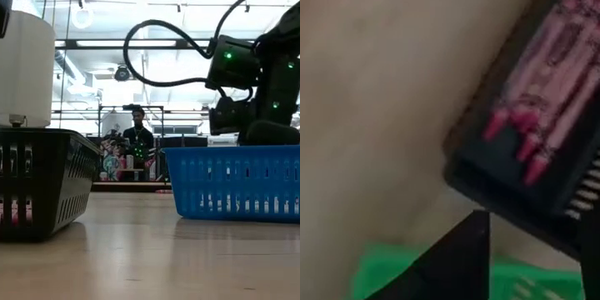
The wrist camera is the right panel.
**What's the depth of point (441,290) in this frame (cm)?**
6.6 centimetres

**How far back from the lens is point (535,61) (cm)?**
23.2 centimetres

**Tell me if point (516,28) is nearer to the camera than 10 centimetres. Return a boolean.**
False

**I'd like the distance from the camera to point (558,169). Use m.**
0.253 metres

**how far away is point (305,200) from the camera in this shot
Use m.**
0.213 metres

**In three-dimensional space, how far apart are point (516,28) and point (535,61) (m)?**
0.022 metres

